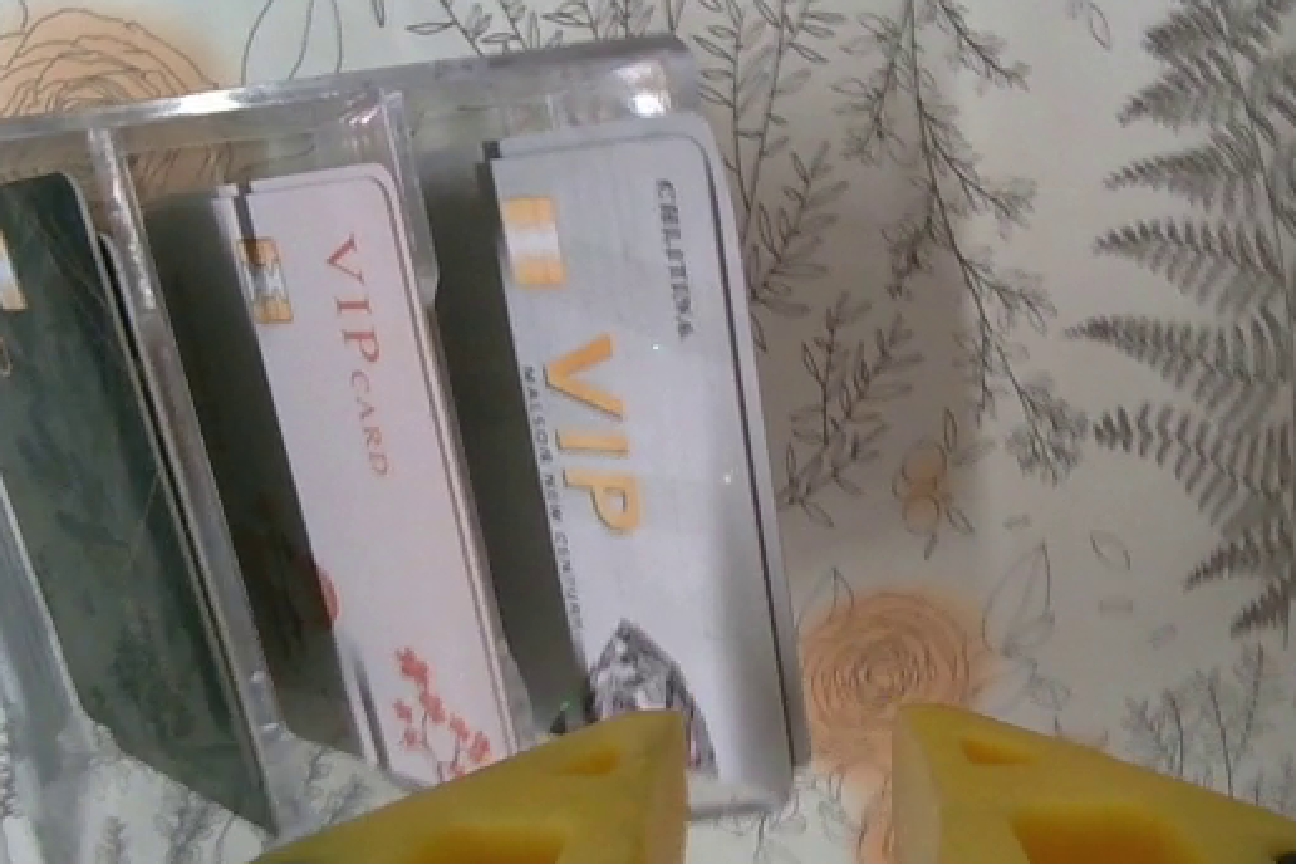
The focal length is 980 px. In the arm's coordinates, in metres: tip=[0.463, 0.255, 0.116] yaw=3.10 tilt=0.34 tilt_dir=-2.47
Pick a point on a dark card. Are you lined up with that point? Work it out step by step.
Dark card: at (81, 506)
Where the gripper would land: (718, 607)
Error right in the picture ~ -0.082 m
Error up in the picture ~ 0.011 m
Picture right, in the arm's axes = (cos(yaw), sin(yaw)) = (cos(3.10), sin(3.10)) = (-0.999, 0.042)
Picture up, in the arm's axes = (-sin(yaw), cos(yaw)) = (-0.042, -0.999)
Move = error right * picture right + error up * picture up = -0.082 * (-0.999, 0.042) + 0.011 * (-0.042, -0.999) = (0.081, -0.014) m
Goal = tip + move = (0.463, 0.255) + (0.081, -0.014) = (0.544, 0.241) m
Length of the move = sqrt(0.081**2 + (-0.014)**2) = 0.082 m
Lined up (within 0.02 m)? 0.082 >= 0.02, so no
